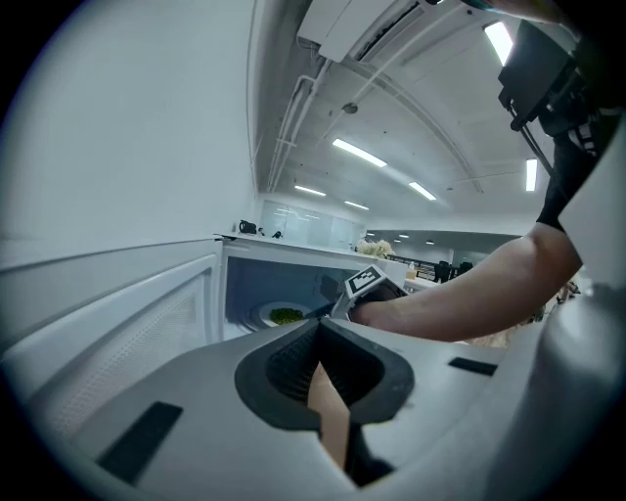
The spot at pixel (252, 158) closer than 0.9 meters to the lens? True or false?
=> false
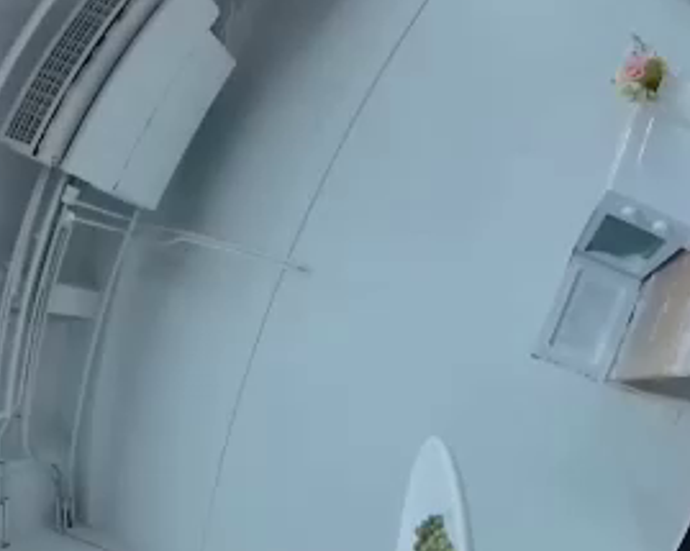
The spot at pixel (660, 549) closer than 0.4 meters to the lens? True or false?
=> false
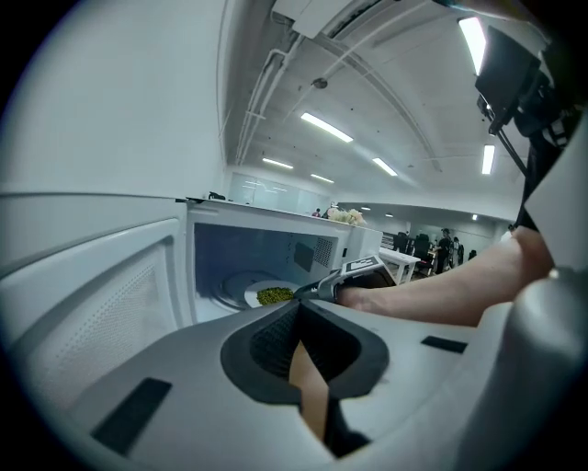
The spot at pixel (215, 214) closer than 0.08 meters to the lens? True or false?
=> false
